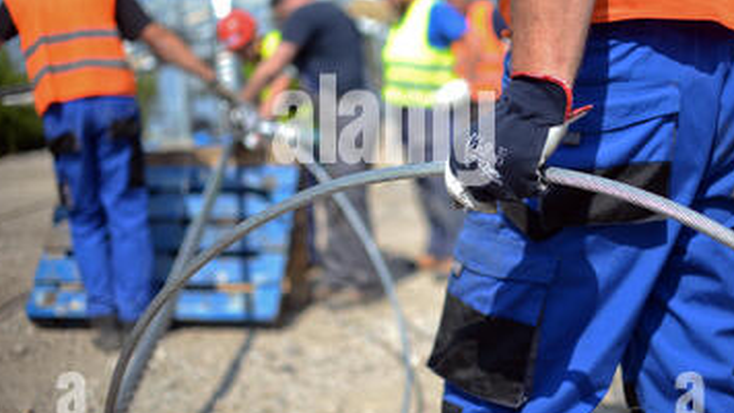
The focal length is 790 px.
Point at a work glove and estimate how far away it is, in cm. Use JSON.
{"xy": [512, 145], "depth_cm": 106.7}
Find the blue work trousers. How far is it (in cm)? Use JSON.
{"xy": [619, 252], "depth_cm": 120.9}
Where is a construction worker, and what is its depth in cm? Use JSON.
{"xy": [322, 67], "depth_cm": 365.3}
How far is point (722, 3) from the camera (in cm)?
117.0
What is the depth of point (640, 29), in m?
1.183
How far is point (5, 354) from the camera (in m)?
2.127
